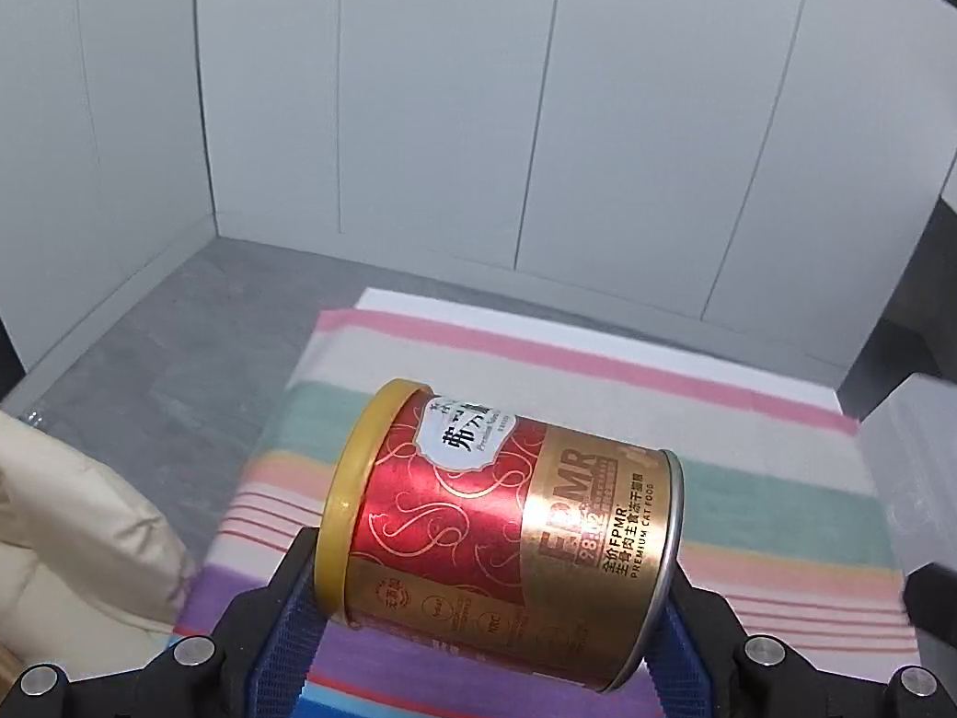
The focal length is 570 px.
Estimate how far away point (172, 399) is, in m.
1.062
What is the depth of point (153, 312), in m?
1.253
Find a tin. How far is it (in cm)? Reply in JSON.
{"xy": [480, 531], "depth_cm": 9.4}
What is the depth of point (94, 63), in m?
0.847
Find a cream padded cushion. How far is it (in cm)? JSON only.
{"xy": [41, 539], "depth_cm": 33.0}
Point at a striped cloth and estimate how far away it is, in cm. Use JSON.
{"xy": [782, 515], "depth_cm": 42.9}
